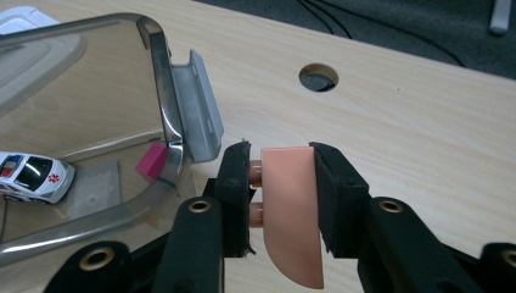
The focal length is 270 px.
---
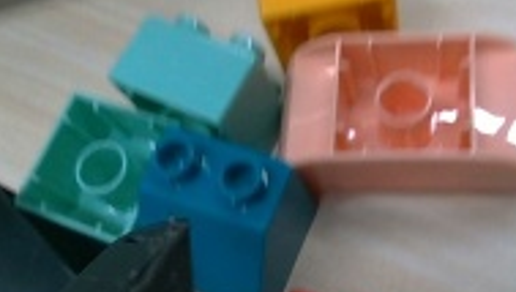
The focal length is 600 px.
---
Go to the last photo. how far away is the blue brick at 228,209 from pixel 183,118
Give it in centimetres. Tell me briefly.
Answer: Straight-line distance, pixel 183,118 to the blue brick at 228,209: 2.6 centimeters.
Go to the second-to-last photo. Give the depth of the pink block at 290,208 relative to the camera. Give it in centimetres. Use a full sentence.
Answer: The pink block at 290,208 appears at a camera distance of 9.1 centimeters.
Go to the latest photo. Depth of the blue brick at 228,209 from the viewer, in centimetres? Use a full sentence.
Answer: By my estimate, the blue brick at 228,209 is 12.6 centimeters from the camera.
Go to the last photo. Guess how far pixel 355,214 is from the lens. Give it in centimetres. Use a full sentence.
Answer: Pixel 355,214 has a depth from the camera of 14.8 centimeters.
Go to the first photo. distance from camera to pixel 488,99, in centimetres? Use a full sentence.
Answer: The depth of pixel 488,99 is 30.9 centimeters.
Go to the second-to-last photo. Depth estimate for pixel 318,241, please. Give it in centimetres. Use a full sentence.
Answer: Measured from the camera, pixel 318,241 is 8.9 centimeters away.
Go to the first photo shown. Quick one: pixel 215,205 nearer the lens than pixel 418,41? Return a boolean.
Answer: True
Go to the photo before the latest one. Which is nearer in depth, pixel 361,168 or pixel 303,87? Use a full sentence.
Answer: Looking at pixel 361,168 and pixel 303,87, the camera sits closer to pixel 361,168.
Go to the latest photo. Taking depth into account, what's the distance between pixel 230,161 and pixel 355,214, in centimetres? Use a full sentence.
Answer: The distance separating pixel 230,161 and pixel 355,214 is roughly 4.0 centimeters.
